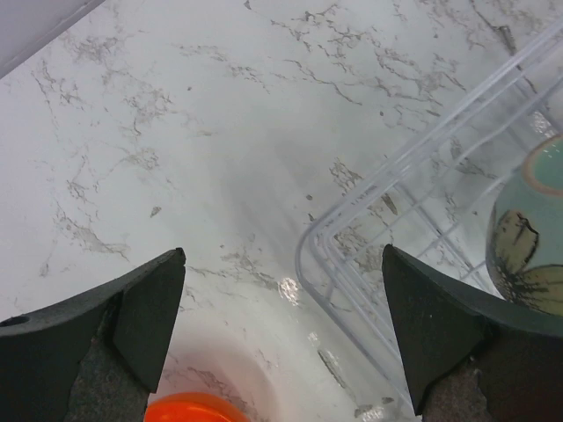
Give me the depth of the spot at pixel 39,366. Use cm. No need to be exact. About 6 centimeters.
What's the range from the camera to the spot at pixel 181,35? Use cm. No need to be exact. Roughly 28 centimeters from the viewpoint.
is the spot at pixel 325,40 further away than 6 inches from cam Yes.
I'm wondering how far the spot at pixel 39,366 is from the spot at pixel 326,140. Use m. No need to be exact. Around 0.24 meters.
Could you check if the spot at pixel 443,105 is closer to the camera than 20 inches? Yes.
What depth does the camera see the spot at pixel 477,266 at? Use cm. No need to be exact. The depth is 26 centimeters.
